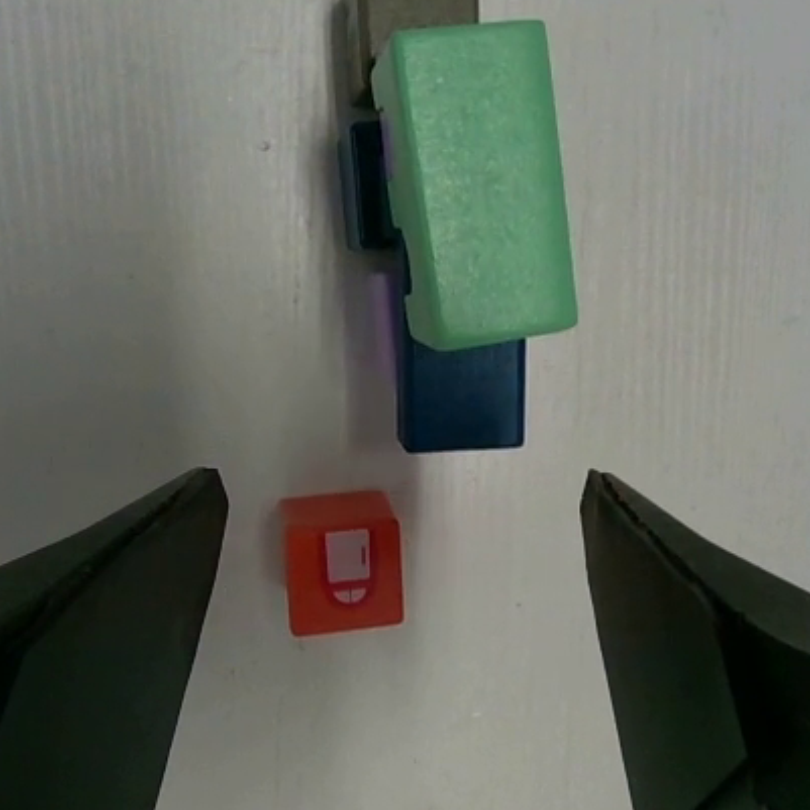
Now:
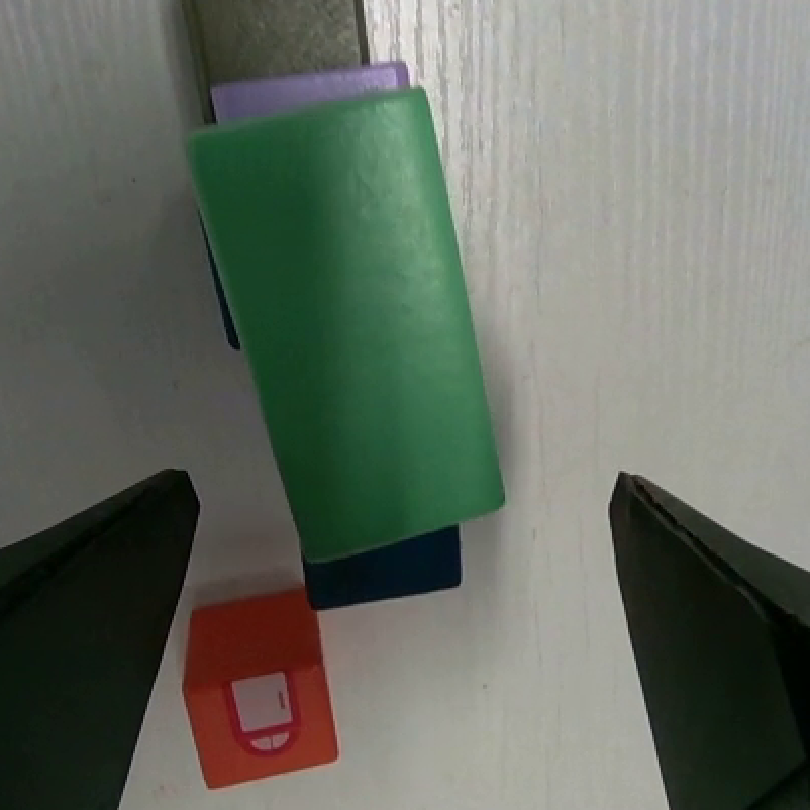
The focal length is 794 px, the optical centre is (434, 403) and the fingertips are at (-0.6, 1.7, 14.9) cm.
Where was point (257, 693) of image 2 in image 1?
[345, 547]
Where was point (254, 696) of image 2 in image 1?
[342, 549]
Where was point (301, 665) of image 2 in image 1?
[382, 525]
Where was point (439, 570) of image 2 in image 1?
[506, 426]
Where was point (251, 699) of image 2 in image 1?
[339, 552]
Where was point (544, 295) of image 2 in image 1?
[586, 259]
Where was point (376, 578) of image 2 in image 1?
[460, 424]
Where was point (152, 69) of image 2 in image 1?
[312, 61]
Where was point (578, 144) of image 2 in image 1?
[616, 143]
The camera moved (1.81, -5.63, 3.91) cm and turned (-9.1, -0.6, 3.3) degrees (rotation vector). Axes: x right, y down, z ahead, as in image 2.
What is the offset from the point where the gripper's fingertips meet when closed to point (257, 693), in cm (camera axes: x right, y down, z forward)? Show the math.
Match in image 1: (345, 547)
Lens distortion: small
With the camera's turn undone = (345, 547) rotated by (9.1, 0.6, -3.3) degrees = (359, 424)
Disparity in y = 424 - 693 = -269 px
Pixels from centre = 424 - 403 = 21 px
Depth = (focal length × move down - pixels from centre × move ahead) / disparity = (794 × (-5.63) - 21 × 3.91) / (-269) = (-4470.22 - 82.11) / (-269) = -4552.33 / (-269) = 16.9 cm
Right of the camera = (x - centre x) × depth / focal length = (257 - 434) × 16.9 / 794 = -3.8 cm
Down from the camera = (y - centre y) × depth / focal length = (693 - 403) × 16.9 / 794 = 6.2 cm
From the fingertips = (right, down, depth) - fingertips = (-3.8, 6.2, 16.9) - (-0.6, 1.7, 14.9) = (-3.2, 4.5, 2.0) cm
Between the fingers? no
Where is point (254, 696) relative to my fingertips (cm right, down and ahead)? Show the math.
Match in image 1: (342, 549)
Lens distortion: small
With the camera's turn undone = (342, 549) rotated by (9.1, 0.6, -3.3) degrees = (357, 426)
Disparity in y = 426 - 696 = -270 px
Pixels from centre = 426 - 403 = 23 px
Depth = (focal length × move down - pixels from centre × move ahead) / disparity = (794 × (-5.63) - 23 × 3.91) / (-270) = (-4470.22 - 89.93) / (-270) = -4560.15 / (-270) = 16.9 cm
Right of the camera = (x - centre x) × depth / focal length = (254 - 434) × 16.9 / 794 = -3.8 cm
Down from the camera = (y - centre y) × depth / focal length = (696 - 403) × 16.9 / 794 = 6.2 cm
From the fingertips = (right, down, depth) - fingertips = (-3.8, 6.2, 16.9) - (-0.6, 1.7, 14.9) = (-3.2, 4.5, 2.0) cm
Between the fingers? no
